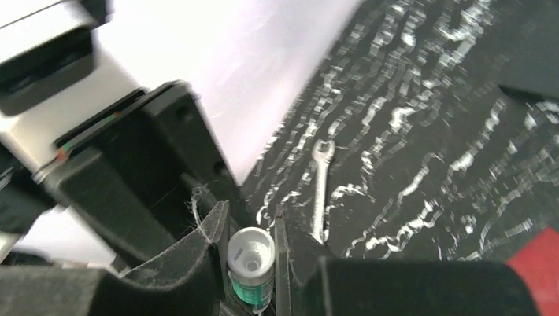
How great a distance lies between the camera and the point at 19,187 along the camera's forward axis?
210 mm

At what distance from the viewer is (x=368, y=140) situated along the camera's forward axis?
0.554 m

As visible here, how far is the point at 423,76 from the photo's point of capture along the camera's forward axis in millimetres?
519

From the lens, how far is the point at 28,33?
10.3cm

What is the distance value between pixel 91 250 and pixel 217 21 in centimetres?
56.8

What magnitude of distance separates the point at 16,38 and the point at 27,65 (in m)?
0.011

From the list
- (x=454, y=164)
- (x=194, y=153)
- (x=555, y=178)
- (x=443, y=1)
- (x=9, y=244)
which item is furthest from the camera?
(x=443, y=1)

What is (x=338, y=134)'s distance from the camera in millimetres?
606

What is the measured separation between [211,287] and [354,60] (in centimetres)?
61.2

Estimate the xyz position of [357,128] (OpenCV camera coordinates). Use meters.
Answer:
(0.131, -0.049, 0.578)

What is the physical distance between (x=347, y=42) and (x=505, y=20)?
280 mm

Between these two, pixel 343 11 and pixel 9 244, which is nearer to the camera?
pixel 9 244

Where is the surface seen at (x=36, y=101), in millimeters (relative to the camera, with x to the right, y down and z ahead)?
(-97, -23, 134)

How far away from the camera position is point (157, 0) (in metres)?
0.580

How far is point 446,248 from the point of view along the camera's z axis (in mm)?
407

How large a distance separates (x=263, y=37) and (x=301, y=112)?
0.549ft

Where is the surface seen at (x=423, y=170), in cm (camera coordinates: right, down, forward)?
(19.4, 1.8, 46.5)

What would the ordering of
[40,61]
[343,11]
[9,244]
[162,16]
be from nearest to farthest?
1. [40,61]
2. [9,244]
3. [162,16]
4. [343,11]

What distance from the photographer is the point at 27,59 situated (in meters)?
0.107

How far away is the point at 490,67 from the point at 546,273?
257 mm

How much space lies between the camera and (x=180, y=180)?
0.180 meters

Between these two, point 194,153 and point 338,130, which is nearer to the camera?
point 194,153

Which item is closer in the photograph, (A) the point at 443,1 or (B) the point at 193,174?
(B) the point at 193,174
